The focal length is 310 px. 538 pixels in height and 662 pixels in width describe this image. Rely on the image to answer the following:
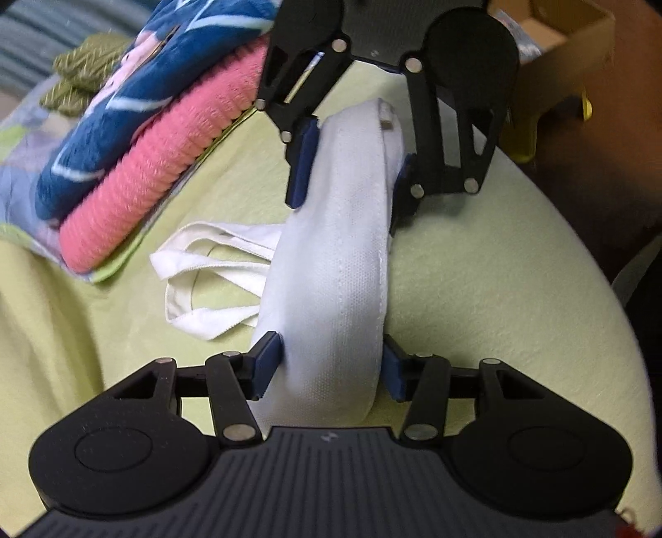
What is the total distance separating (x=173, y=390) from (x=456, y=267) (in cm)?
14.6

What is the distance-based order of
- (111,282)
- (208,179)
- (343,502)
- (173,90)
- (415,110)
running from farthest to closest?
(111,282) > (208,179) > (173,90) > (415,110) > (343,502)

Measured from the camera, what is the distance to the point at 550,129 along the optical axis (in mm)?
487

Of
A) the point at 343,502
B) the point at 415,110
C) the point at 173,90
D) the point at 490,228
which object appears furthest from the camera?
the point at 173,90

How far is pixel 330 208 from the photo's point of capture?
5.79 inches

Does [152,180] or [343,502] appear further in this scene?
[152,180]

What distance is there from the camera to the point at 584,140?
0.441 meters

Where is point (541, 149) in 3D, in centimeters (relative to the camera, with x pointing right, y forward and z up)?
(42.1, 49.1, 24.6)

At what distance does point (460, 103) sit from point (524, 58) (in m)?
0.413

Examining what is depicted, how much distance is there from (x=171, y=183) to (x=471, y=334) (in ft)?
1.296

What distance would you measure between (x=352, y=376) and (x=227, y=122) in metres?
0.328

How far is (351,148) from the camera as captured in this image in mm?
149

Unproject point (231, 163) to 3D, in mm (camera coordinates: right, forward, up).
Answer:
(-120, 334, 126)

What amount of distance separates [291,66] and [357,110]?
43 millimetres

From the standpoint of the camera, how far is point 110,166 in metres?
0.326

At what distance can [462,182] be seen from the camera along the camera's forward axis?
12.8 cm

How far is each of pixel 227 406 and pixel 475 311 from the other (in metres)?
0.128

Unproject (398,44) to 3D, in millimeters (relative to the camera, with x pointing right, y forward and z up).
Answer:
(28, 107, 99)

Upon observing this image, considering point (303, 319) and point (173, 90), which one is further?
point (173, 90)

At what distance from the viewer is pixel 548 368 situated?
12.0 cm

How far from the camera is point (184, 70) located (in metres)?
0.260

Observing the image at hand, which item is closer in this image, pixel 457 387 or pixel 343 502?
pixel 343 502

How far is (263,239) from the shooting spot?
8.03 inches
